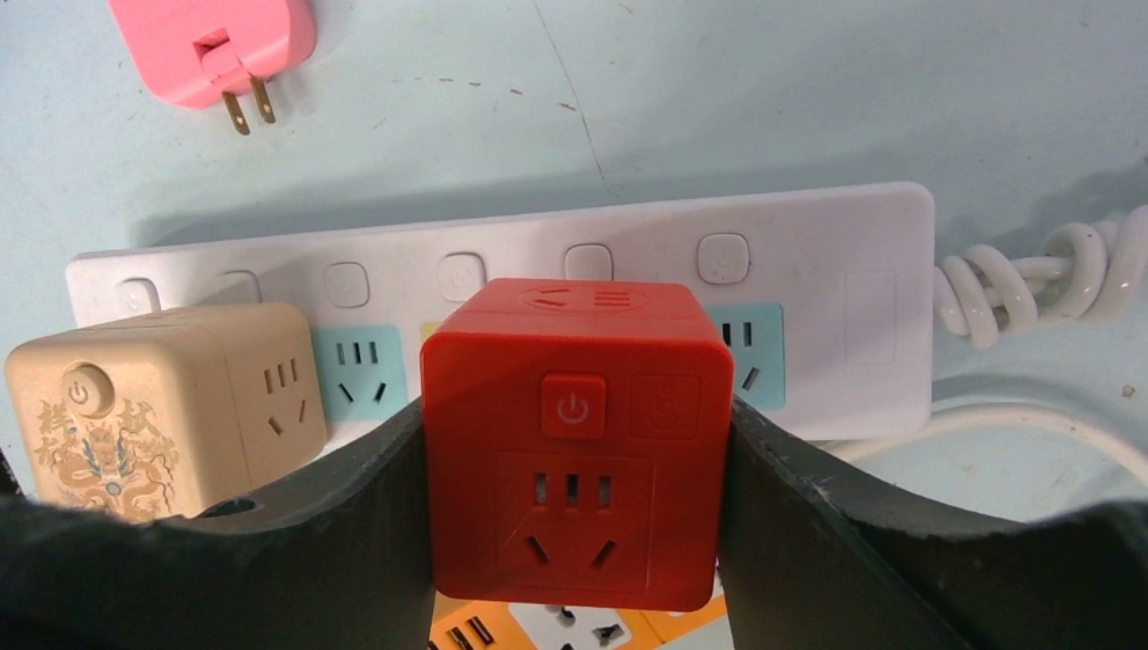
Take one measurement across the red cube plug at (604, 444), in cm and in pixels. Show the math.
Physical size ≈ 5.7 cm
Edges: (425, 435), (724, 450)
Apparent size = √((724 - 425)² + (450 - 435)²) = 299 px
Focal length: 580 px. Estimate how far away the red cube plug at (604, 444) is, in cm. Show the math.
Distance from the camera = focal length × physical size / apparent size = 580 × 5.7 / 299 = 11.1 cm
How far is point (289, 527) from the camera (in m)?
0.06
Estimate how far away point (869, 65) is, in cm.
18.9
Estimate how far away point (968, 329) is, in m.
0.18
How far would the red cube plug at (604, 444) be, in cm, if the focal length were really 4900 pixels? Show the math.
Distance from the camera = focal length × physical size / apparent size = 4900 × 5.7 / 299 = 93.4 cm
